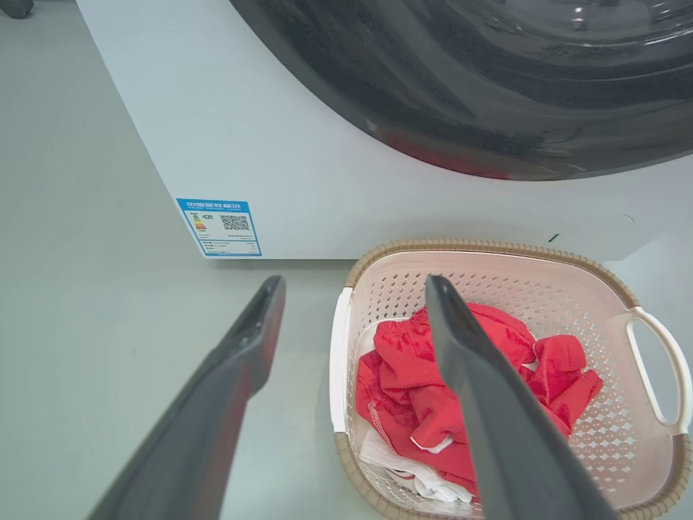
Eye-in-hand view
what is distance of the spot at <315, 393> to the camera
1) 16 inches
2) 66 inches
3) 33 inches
1

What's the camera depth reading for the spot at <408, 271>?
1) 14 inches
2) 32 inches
1

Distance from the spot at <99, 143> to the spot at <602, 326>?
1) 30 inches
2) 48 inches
1

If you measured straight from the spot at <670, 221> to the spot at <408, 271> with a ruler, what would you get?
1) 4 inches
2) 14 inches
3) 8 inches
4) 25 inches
2

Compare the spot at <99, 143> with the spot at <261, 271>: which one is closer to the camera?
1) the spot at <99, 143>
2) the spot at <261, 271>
2

